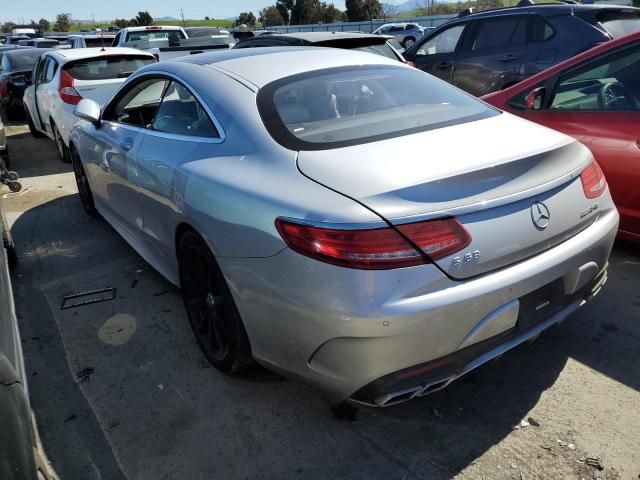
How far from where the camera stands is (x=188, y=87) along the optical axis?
3.10 m

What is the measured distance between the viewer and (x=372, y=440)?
2412mm

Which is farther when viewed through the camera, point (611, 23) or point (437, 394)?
point (611, 23)

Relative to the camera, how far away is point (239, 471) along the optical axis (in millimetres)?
2295

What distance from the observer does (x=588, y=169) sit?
8.27ft

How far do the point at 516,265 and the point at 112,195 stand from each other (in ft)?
10.3

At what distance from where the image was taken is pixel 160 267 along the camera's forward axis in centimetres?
353

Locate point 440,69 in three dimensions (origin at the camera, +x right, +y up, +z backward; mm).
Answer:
(1737, 2458, -7965)

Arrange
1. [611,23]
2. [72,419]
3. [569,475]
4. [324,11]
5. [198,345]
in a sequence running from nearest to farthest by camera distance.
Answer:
1. [569,475]
2. [72,419]
3. [198,345]
4. [611,23]
5. [324,11]

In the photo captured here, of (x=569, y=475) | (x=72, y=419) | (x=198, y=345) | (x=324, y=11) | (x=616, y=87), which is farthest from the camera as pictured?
(x=324, y=11)

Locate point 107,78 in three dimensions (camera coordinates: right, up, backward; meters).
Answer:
(-2.94, 2.24, -7.65)

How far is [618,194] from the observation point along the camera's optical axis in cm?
354

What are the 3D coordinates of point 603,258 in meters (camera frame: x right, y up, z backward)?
(1.31, -0.09, -2.55)

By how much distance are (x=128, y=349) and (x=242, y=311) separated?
1.16m

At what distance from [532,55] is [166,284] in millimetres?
5298

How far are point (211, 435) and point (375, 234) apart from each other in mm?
1267

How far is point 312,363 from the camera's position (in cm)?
215

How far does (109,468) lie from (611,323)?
8.95ft

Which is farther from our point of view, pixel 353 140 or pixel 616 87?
pixel 616 87

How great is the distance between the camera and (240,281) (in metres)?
2.37

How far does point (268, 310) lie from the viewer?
7.36ft

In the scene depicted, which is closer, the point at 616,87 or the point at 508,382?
the point at 508,382

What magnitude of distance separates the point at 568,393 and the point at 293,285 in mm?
1498
